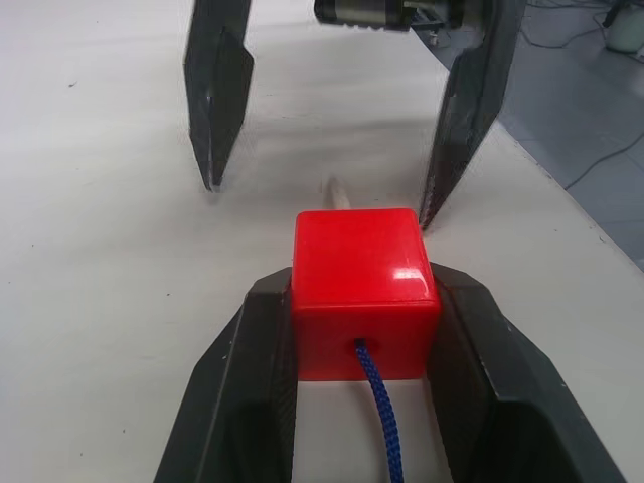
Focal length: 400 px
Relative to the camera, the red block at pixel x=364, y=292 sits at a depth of 7.8 centimetres.
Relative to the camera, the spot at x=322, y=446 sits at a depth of 8.1 centimetres.
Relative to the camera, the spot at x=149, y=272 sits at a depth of 11.8 centimetres.
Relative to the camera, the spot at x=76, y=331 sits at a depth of 10.4 centimetres.
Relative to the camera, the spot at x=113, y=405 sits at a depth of 9.0 centimetres.
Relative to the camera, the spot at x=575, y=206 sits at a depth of 13.2 centimetres.
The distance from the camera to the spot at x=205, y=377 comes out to 6.3 centimetres.
